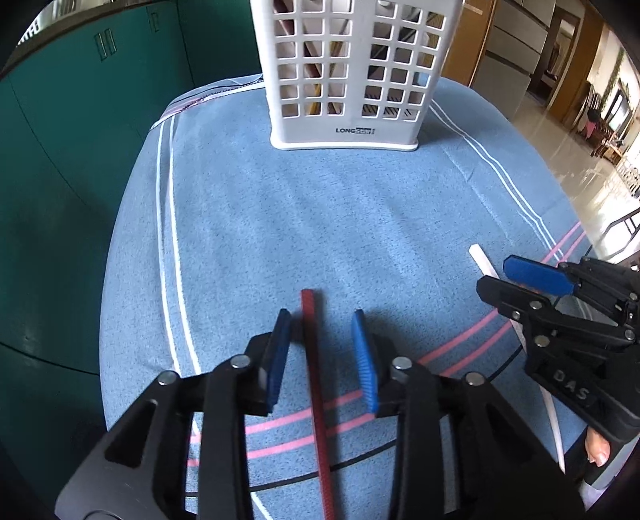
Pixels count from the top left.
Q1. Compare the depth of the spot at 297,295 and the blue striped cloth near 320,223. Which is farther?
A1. blue striped cloth near 320,223

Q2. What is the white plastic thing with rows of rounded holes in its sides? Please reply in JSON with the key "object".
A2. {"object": "basket"}

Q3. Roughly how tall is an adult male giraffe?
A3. An adult male giraffe stands roughly 5 to 5.5 metres tall.

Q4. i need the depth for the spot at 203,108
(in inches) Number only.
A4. 9

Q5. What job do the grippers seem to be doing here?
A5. Picking up chopsticks

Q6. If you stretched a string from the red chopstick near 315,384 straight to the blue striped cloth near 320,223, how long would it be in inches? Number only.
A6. 4

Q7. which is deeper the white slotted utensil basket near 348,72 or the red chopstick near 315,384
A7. white slotted utensil basket

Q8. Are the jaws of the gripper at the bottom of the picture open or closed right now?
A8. Open

